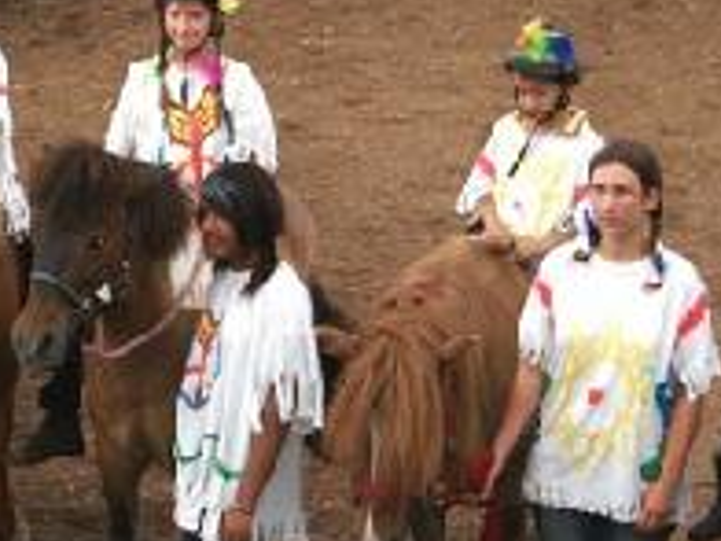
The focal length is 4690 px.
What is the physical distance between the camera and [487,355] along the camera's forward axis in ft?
43.7

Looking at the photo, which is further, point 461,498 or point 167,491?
point 167,491

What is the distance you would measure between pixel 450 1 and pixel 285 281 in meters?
8.94

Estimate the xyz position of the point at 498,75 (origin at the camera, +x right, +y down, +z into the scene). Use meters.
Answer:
(0.60, -0.85, 20.48)

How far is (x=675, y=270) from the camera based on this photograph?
12.7 m

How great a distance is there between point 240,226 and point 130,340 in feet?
3.38

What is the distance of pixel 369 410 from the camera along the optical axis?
12.7m

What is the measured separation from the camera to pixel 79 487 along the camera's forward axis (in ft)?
52.1

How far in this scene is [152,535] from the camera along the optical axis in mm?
15345

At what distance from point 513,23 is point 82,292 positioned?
8.32m

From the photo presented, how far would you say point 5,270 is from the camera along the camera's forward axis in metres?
14.0

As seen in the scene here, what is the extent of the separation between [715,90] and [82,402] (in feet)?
20.9

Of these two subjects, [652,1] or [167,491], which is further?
[652,1]

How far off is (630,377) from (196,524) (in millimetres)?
1242

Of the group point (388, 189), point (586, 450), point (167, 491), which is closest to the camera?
point (586, 450)

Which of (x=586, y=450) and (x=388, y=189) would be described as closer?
(x=586, y=450)

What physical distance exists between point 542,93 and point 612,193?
135 centimetres

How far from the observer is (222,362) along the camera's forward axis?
498 inches

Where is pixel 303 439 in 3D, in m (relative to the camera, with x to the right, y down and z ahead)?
(-0.16, 0.47, 13.03)

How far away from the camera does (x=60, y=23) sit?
68.8ft

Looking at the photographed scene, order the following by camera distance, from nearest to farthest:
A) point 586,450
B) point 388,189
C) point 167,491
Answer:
1. point 586,450
2. point 167,491
3. point 388,189

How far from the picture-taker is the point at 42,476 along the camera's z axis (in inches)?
629

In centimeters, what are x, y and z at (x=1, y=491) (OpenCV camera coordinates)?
(-108, 67, 1412)
